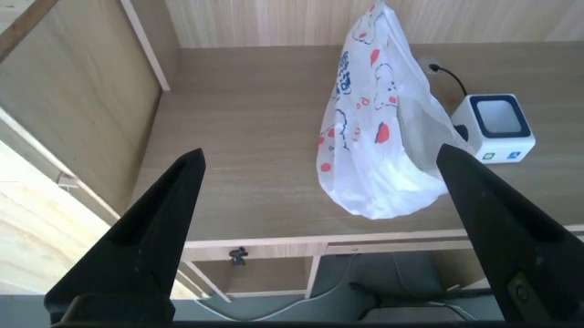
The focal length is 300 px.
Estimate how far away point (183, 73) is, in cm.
65.5
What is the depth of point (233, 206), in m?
0.483
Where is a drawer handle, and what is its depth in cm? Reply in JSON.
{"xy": [238, 253], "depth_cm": 49.1}
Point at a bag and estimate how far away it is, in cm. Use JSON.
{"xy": [386, 128], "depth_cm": 39.9}
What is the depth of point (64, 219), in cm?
47.3
